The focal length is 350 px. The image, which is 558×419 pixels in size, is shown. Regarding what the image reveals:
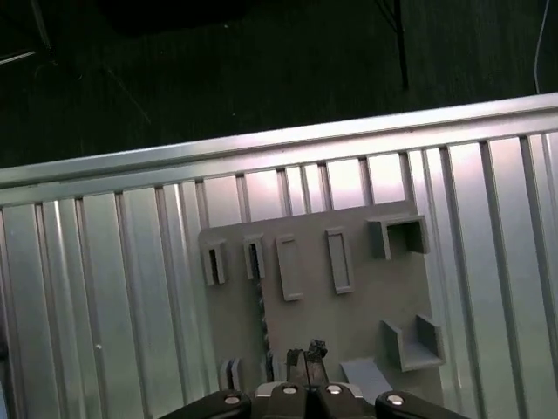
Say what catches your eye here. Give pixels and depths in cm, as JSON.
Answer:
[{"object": "grey fixture", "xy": [357, 319], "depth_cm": 32.4}]

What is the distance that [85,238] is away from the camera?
13.04 inches

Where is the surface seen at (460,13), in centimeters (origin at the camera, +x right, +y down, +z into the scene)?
(59.8, -65.4, 111.5)

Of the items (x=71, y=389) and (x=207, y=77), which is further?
(x=207, y=77)

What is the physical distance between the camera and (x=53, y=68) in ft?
3.700

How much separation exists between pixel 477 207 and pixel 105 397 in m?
0.401

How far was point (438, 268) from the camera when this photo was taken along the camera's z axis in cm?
33.1

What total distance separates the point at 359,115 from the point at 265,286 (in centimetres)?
90.4

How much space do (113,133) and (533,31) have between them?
4.583ft

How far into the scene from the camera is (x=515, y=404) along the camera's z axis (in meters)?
0.330

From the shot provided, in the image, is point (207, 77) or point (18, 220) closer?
point (18, 220)

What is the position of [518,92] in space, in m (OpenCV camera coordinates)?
(0.773, -0.389, 1.097)

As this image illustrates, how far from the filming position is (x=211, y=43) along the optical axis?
44.47 inches

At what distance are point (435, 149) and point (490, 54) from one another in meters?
1.041

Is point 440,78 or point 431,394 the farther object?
point 440,78

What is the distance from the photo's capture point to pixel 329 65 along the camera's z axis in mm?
1118

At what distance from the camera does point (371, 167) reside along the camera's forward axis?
1.090 feet

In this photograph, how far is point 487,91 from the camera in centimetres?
109.6
